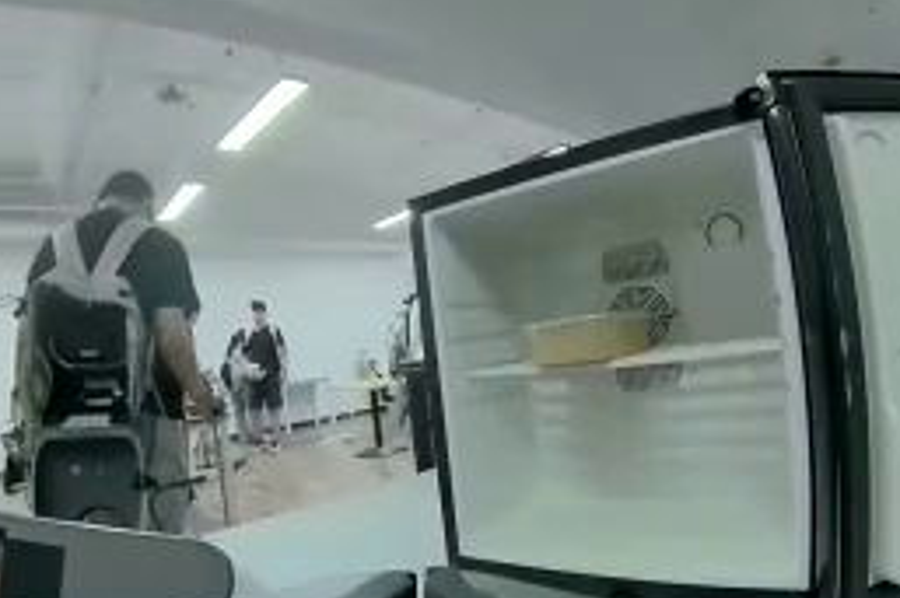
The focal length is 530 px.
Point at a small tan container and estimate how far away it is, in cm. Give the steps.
Location: (593, 337)
Edge pixels: (531, 346), (646, 335)
Apparent size = sqrt((646 - 531)**2 + (346 - 335)**2) = 116 px
Actual size ~ 12.7 cm
Distance = focal length * actual size / apparent size = 530 * 12.7 / 116 = 58.0 cm
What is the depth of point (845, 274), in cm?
34.2
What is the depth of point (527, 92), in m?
2.371
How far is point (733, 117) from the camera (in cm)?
42.4
